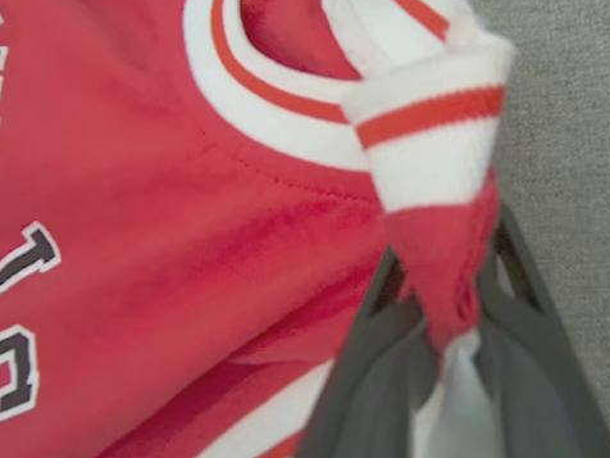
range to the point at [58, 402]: 156mm
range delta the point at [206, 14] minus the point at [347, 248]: 25mm
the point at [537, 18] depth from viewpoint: 157mm
